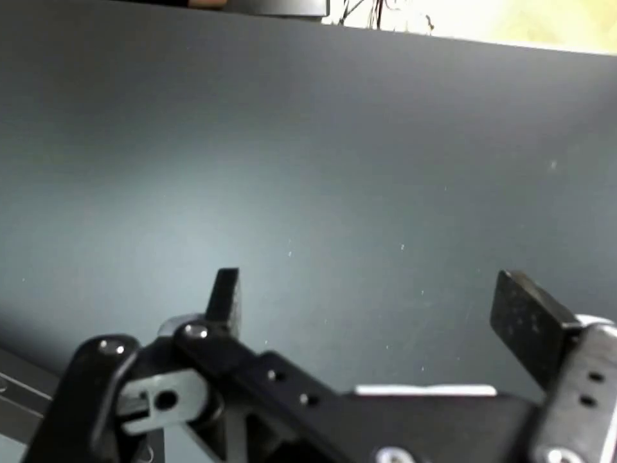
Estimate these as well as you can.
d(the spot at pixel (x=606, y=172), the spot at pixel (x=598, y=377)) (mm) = 562
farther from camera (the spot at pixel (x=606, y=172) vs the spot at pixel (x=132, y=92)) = spot at pixel (x=606, y=172)
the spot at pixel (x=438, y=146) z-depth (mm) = 493
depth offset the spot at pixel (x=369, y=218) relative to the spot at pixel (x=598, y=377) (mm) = 392
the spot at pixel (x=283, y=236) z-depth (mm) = 462
